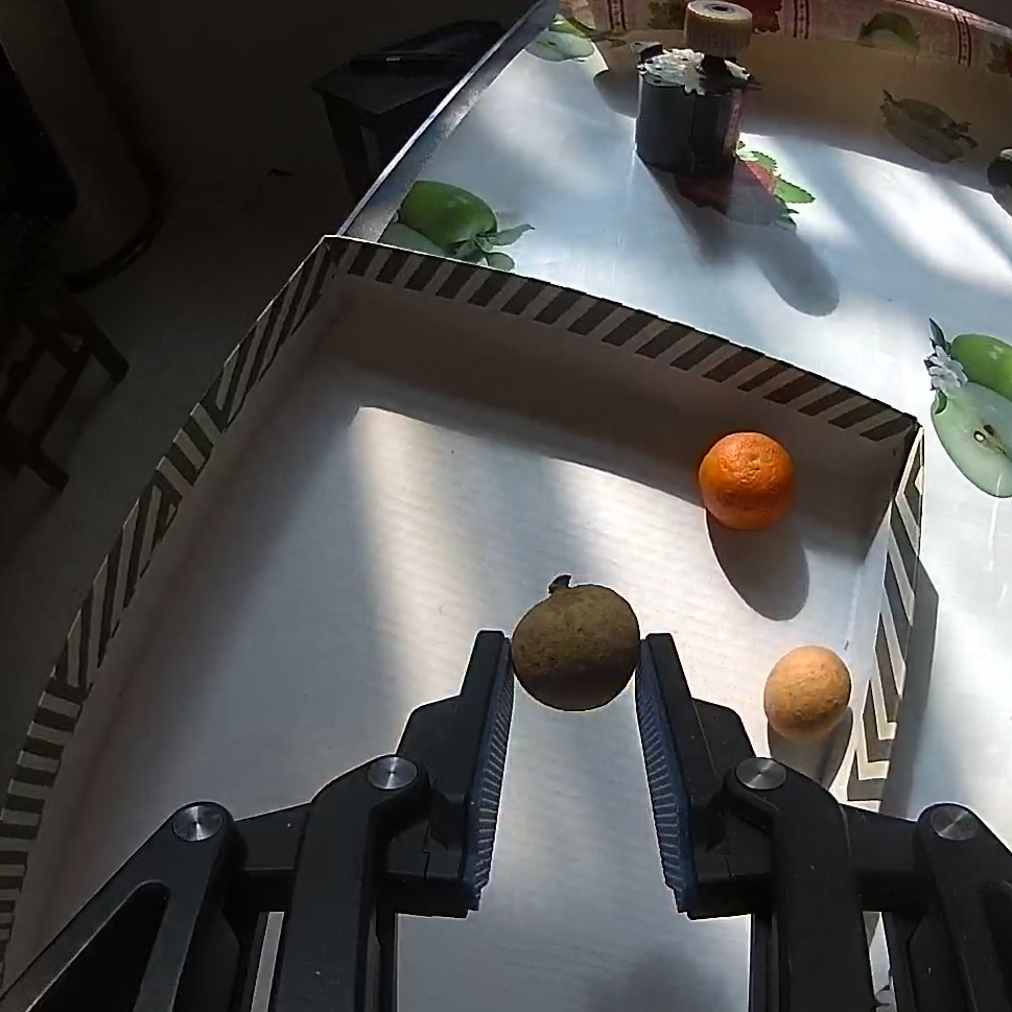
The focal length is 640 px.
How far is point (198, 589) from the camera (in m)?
0.18
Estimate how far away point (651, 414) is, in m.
0.22
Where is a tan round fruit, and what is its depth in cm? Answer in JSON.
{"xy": [805, 693], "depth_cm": 16.3}
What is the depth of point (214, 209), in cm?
147.3
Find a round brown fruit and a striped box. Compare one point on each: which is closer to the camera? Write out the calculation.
Round brown fruit: at (573, 649), depth ≈ 11.4 cm
Striped box: at (609, 320), depth ≈ 20.7 cm
Comparison: 11.4 < 20.7
Closer to the camera: round brown fruit
